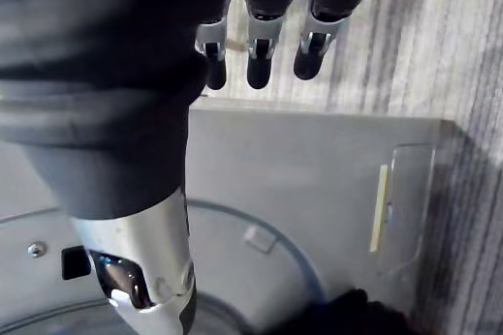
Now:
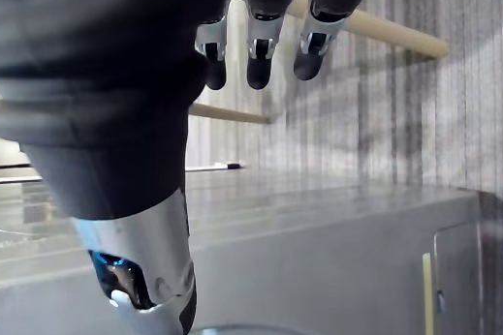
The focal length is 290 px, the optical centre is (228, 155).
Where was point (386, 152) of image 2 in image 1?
[358, 81]
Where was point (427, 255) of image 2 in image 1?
[385, 166]
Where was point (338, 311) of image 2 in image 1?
[295, 204]
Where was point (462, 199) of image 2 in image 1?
[426, 121]
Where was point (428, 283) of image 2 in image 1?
[382, 192]
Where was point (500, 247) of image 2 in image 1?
[449, 172]
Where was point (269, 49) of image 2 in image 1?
on the gripper
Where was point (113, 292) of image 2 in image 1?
on the gripper
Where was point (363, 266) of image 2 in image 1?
[325, 166]
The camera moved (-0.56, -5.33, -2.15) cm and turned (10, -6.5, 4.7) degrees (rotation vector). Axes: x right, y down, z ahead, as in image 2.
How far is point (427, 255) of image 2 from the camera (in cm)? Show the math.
Same point in image 1: (385, 166)
Lens distortion: small
Corrected for the turn = (385, 166) rotated by (-10, 6.5, -4.7) degrees = (437, 205)
Shift in y = 205 - 255 = -50 px
Pixels from centre = 205 - 155 = 50 px
Depth = (focal length · move down - pixels from centre · move ahead) / shift = (290 · (-5.33) - 50 · (-2.15)) / (-50) = (-1545.7 - (-107.5)) / (-50) = -1438.2 / (-50) = 28.8 cm
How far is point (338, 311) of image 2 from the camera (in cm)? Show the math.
Same point in image 1: (295, 204)
Lens distortion: small
Corrected for the turn = (295, 204) rotated by (-10, 6.5, -4.7) degrees = (341, 253)
Shift in y = 253 - 311 = -58 px
Pixels from centre = 253 - 155 = 98 px
Depth = (focal length · move down - pixels from centre · move ahead) / shift = (290 · (-5.33) - 98 · (-2.15)) / (-58) = (-1545.7 - (-210.7)) / (-58) = -1335 / (-58) = 23.0 cm
